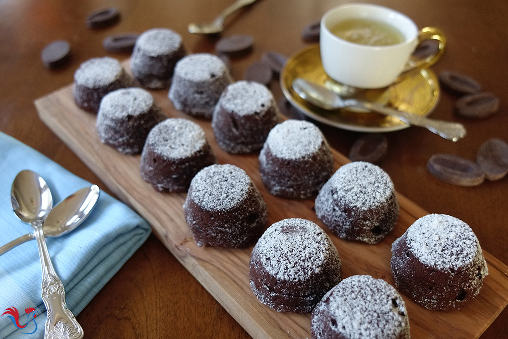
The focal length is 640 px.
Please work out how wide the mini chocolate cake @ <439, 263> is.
0.049 m

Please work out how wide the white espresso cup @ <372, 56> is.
0.056 m

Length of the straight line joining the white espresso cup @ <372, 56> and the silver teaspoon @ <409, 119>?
Somewhere around 0.047 m.

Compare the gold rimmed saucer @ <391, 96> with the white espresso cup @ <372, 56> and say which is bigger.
It's the gold rimmed saucer.

